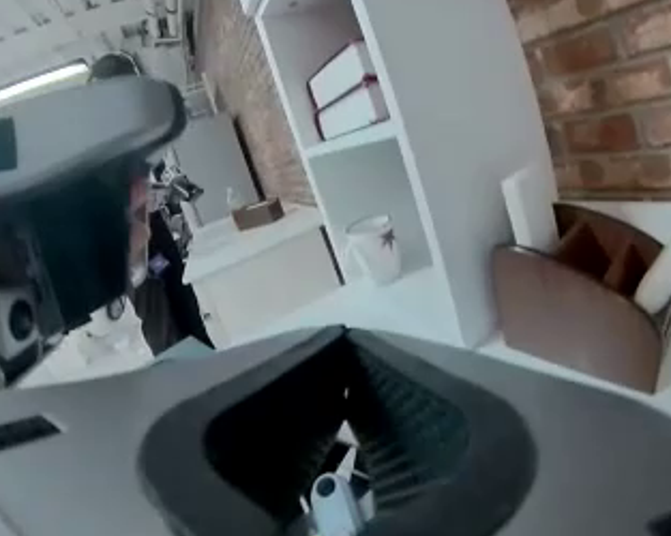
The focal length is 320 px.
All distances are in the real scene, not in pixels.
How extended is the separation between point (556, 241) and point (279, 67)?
1.504ft

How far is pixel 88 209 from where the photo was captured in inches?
4.71

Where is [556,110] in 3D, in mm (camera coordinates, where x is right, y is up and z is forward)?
(332, 216, 380)

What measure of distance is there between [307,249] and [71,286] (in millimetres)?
1085

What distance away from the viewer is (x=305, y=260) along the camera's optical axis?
1219 mm

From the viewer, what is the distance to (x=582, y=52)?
297mm

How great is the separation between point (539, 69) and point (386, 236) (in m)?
0.351

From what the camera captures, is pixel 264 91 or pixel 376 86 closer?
pixel 376 86

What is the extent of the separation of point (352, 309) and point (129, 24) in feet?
11.287

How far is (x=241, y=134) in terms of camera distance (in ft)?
7.937

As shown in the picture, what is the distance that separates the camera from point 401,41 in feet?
0.770

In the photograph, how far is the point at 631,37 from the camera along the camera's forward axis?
0.234 m

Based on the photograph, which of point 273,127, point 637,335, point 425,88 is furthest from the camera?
point 273,127

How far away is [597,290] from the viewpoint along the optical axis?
211 mm

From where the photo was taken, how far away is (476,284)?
0.329 metres

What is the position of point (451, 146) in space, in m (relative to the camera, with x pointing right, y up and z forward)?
(0.111, 0.111, 0.280)

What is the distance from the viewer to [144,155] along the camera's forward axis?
4.64 inches

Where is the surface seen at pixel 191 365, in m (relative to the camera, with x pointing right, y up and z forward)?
(-0.038, -0.028, 0.087)

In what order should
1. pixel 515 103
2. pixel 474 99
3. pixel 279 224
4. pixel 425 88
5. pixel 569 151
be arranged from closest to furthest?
1. pixel 425 88
2. pixel 474 99
3. pixel 515 103
4. pixel 569 151
5. pixel 279 224

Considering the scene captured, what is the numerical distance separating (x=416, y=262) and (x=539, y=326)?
0.966 feet

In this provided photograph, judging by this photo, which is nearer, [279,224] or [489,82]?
[489,82]

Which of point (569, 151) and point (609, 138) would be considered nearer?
point (609, 138)

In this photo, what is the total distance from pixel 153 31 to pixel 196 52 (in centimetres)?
66.7
